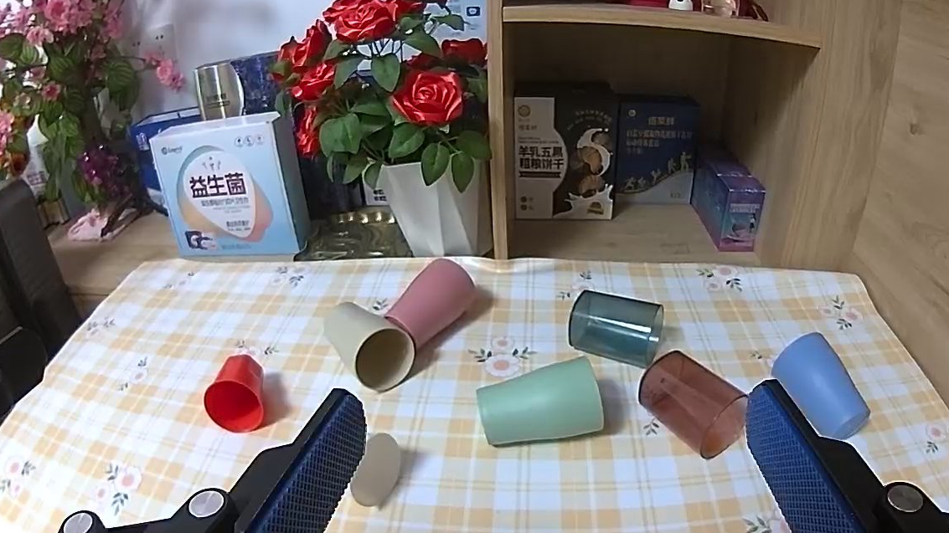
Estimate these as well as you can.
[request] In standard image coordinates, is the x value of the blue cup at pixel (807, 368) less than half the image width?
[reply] no
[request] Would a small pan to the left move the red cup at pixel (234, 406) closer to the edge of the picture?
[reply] no
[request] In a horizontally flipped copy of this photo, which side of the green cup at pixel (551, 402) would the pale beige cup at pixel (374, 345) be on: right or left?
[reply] right
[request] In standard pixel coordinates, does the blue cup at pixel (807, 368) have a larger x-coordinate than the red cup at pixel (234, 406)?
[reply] yes
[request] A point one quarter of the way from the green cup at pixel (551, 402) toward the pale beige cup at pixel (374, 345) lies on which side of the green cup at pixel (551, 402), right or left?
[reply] left
